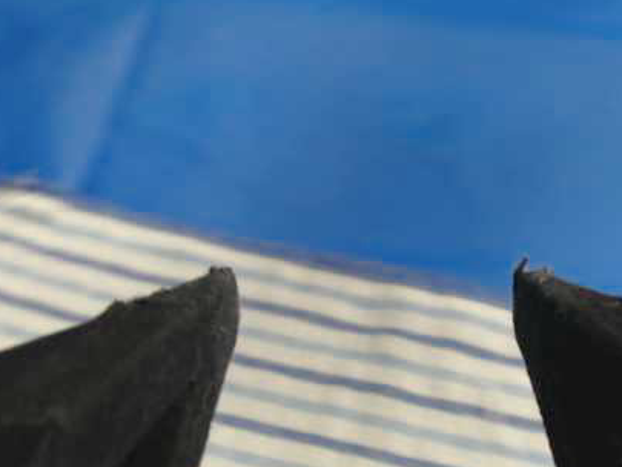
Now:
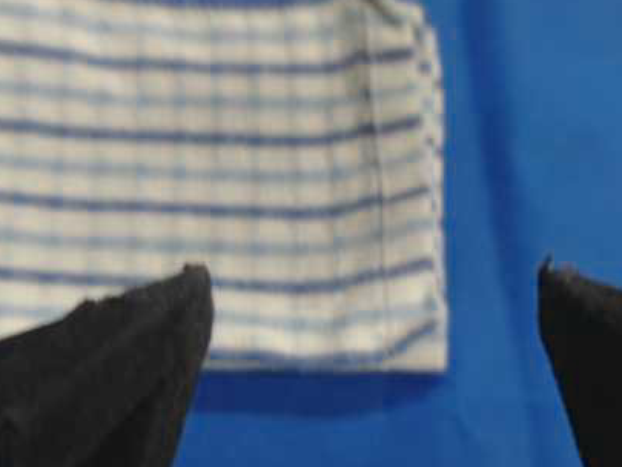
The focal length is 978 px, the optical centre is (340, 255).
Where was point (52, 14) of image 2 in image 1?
[337, 295]
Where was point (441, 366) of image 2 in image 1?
out of view
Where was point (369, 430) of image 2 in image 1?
out of view
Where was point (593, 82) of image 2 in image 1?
out of view
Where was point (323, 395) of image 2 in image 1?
out of view
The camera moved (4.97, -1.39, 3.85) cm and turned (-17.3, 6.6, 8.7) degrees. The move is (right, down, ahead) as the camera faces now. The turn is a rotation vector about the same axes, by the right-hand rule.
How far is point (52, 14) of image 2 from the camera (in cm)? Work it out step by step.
In image 1: (337, 295)
Lens distortion: small
With the camera's turn undone = (337, 295) rotated by (17.3, -6.6, -8.7) degrees = (204, 3)
Parallax in x = 204 - 52 = 152 px
Pixels from centre = 204 - 340 = -136 px
Depth = (focal length × move right - pixels from centre × move ahead) / parallax = (978 × 4.97 - (-136) × 3.85) / 152 = (4860.66 - (-523.6)) / 152 = 5384.26 / 152 = 35.4 cm
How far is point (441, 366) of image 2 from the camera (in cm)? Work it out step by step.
In image 1: out of view, so can't triangulate
Estimated depth ≈ 30.8 cm
